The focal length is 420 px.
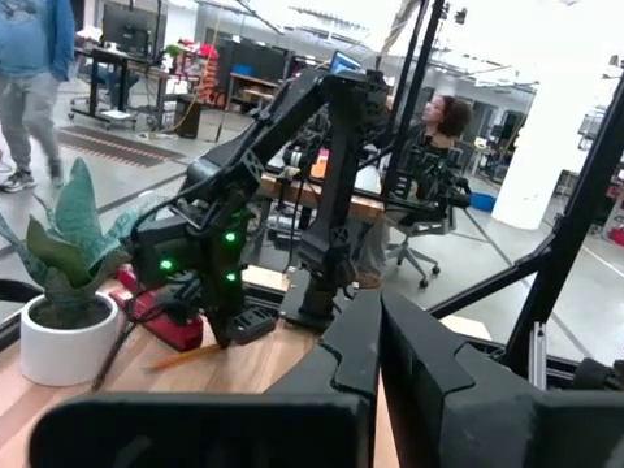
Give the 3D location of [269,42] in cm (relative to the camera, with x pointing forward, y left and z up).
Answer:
(498.5, 48.8, 224.6)

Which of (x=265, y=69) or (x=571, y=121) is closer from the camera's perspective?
(x=571, y=121)

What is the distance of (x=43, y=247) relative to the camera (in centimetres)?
45.0

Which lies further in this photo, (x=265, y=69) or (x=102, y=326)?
(x=265, y=69)

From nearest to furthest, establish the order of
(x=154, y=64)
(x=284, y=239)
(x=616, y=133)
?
(x=616, y=133) < (x=284, y=239) < (x=154, y=64)

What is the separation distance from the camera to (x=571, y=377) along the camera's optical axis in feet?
2.344

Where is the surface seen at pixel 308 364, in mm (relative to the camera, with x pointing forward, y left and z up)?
(66, 0, -21)

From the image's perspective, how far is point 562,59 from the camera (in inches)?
164.83

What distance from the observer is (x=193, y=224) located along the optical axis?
50.5 centimetres

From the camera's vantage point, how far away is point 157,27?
4.861 meters

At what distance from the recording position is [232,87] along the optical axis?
5.191m

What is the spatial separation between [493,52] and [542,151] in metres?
1.210

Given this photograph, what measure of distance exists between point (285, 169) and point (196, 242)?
4.055 feet

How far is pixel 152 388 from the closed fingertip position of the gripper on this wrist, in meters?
0.507

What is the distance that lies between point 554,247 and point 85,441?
72.9 centimetres

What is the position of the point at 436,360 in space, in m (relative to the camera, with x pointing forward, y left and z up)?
(0.066, -0.020, -0.020)

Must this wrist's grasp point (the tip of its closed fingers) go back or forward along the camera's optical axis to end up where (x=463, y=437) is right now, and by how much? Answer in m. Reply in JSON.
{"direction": "back", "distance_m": 0.057}

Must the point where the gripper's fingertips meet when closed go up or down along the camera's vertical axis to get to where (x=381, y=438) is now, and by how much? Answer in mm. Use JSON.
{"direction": "down", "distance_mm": 239}

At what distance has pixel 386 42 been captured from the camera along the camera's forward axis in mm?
4628

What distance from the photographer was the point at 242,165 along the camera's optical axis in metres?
0.509

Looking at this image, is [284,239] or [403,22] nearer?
[284,239]

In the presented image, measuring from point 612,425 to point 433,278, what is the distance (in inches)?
131.05

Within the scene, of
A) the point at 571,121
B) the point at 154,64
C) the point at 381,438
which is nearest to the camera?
the point at 381,438

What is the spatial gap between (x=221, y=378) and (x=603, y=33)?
5.105 metres

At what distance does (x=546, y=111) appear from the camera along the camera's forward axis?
171.34 inches

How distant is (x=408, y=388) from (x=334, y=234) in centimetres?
59.7

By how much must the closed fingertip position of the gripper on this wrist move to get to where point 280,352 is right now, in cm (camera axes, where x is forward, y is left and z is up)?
(54.4, 6.7, -16.3)
